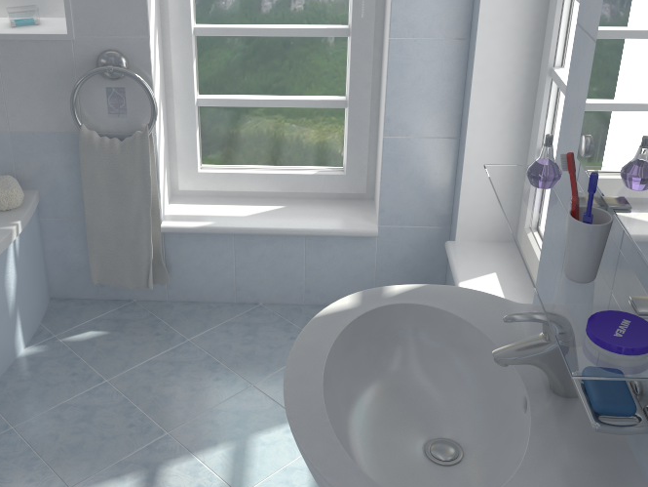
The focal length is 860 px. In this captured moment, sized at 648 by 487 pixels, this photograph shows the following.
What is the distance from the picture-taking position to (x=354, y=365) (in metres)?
1.64

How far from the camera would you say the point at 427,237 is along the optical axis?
121 inches

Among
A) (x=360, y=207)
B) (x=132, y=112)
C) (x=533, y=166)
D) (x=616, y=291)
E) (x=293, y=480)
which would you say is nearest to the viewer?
(x=616, y=291)

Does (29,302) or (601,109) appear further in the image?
(29,302)

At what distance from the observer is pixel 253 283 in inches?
124

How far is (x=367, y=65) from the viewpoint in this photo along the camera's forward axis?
295 cm

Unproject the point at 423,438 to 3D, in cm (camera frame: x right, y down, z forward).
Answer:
(17, 34, 156)

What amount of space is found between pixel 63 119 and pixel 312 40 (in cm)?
88

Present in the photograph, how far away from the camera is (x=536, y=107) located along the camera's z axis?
2.67m

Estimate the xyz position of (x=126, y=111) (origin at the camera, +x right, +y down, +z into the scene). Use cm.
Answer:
(-66, -44, 282)

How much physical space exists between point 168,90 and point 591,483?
7.05 ft

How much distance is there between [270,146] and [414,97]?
59 centimetres

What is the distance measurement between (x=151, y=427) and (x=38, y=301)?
74 centimetres

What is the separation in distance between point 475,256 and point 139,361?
116cm

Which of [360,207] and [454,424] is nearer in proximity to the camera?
[454,424]

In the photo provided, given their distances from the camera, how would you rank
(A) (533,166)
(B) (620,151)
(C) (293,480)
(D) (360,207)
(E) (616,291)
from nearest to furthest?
(E) (616,291)
(B) (620,151)
(A) (533,166)
(C) (293,480)
(D) (360,207)

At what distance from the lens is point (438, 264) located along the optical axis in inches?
123

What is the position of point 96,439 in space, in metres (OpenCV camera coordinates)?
(-0.67, 0.58, 2.53)

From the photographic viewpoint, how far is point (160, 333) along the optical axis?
301 cm

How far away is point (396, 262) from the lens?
311 centimetres

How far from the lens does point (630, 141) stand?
1.34 meters

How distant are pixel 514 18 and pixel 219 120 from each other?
42.2 inches

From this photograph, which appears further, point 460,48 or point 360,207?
point 360,207
